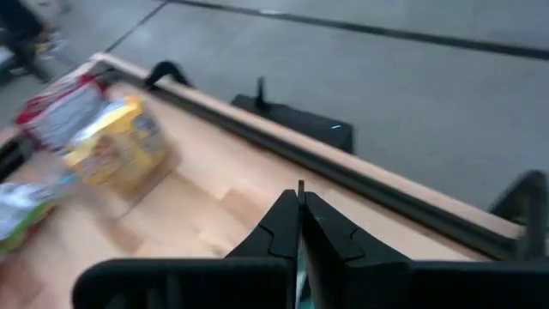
Q: whats closer to the camera the point at (437, 181) or the point at (283, 34)
Answer in a sentence.
A: In the depth comparison of the point at (437, 181) and the point at (283, 34), the closer one is the point at (437, 181).
Q: whats closer to the camera the point at (460, 205) or the point at (29, 92)
Answer in a sentence.
A: In the depth comparison of the point at (460, 205) and the point at (29, 92), the closer one is the point at (460, 205).
Q: whats closer to the camera the point at (147, 29) or the point at (374, 145)
Answer in a sentence.
A: In the depth comparison of the point at (147, 29) and the point at (374, 145), the closer one is the point at (374, 145).
Q: If I'm looking through this camera, how far away is the point at (39, 240)? Tell me briefly.
A: The scene depth at the point at (39, 240) is 0.43 meters.
Q: The point at (29, 92) to the point at (283, 34), how far? Answer in a sentence.
A: From the point at (29, 92) to the point at (283, 34) it is 2.46 meters.
Q: Could you tell me how far apart the point at (437, 181) and the point at (374, 145) really are? Answer in a sentence.
A: Measured in 3D, the distance from the point at (437, 181) to the point at (374, 145) is 0.31 meters.
